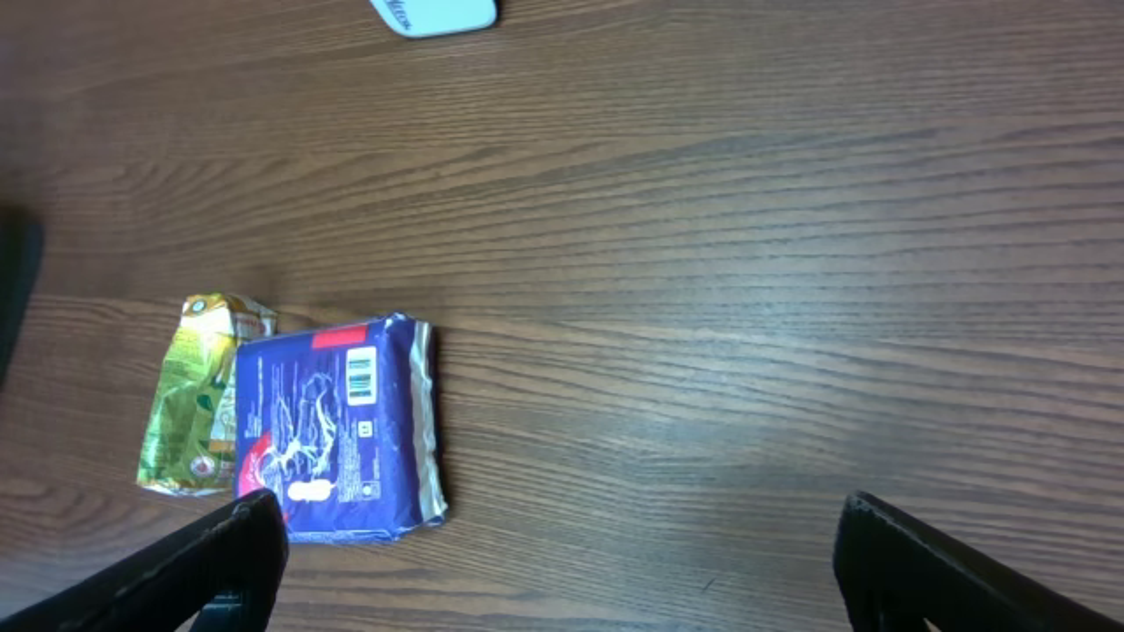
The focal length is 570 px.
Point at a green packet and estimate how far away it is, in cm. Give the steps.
Position in the image: (185, 467)
Opposite edges: (177, 494), (232, 295)
Size in pixels = sqrt((232 - 177)^2 + (494 - 295)^2) = 206 px
True size ≈ 14.0 cm
Distance from the camera = focal length * true size / size in pixels = 570 * 14.0 / 206 = 38.7 cm
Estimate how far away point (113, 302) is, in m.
0.490
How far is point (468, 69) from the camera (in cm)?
41.7
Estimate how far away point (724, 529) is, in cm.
31.2
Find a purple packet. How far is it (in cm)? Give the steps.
Position in the image: (334, 394)
Opposite edges: (326, 330), (345, 541)
Size in pixels = sqrt((345 - 326)^2 + (541 - 330)^2) = 212 px
True size ≈ 12.3 cm
Distance from the camera = focal length * true size / size in pixels = 570 * 12.3 / 212 = 33.1 cm
